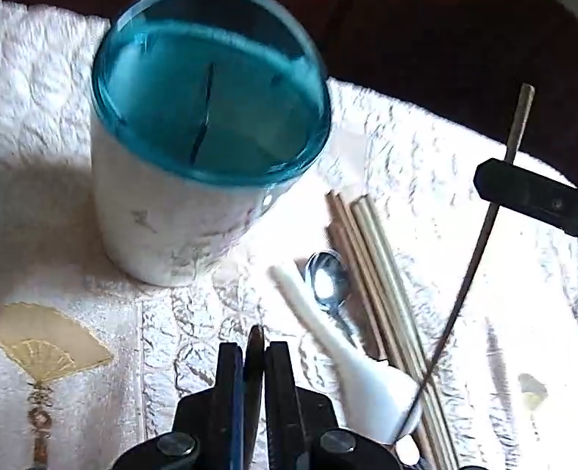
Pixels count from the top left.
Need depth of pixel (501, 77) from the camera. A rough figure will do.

102cm

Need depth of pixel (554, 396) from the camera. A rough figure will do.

37cm

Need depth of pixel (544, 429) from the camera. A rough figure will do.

34cm

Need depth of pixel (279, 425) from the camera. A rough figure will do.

9cm

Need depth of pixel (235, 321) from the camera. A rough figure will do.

27cm

